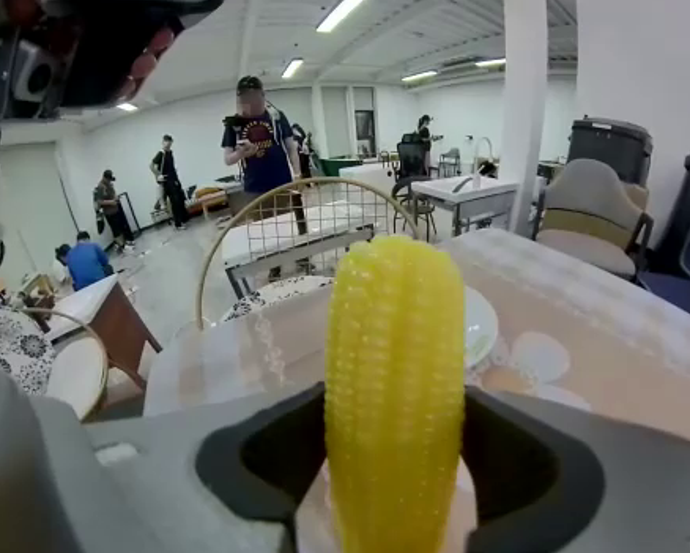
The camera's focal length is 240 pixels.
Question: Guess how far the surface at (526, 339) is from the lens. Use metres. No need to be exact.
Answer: 0.20

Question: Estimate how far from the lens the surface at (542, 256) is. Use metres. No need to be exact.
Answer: 0.31

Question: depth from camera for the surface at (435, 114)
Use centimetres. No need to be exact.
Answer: 497

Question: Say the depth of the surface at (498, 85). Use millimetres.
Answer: 3345

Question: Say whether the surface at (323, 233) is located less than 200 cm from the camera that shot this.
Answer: Yes.

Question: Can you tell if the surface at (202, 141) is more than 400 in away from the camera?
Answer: No.

